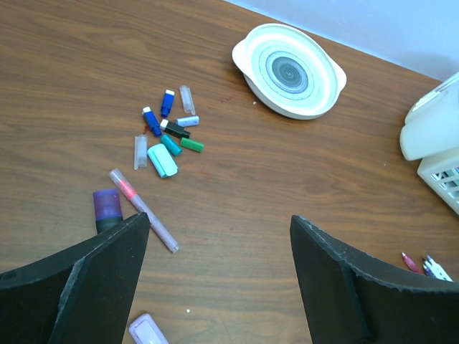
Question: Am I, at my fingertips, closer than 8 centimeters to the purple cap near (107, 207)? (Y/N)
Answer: N

